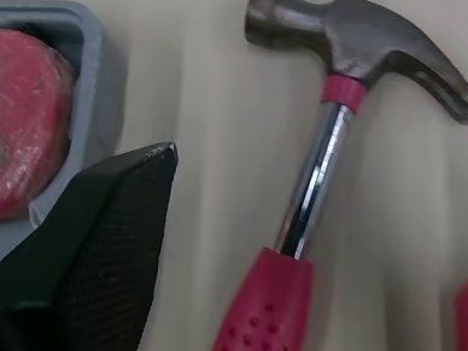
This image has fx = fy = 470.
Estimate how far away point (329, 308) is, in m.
0.125
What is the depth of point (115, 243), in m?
0.070
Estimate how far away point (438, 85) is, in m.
0.132
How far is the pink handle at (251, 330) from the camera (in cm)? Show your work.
Real size ≈ 2.0 cm
Endpoints: (224, 321), (300, 348)
Size in pixels = √((300 - 224)² + (348 - 321)²) = 81 px
Distance = focal length · real size / size in pixels = 470 · 2.0 / 81 = 11.6 cm
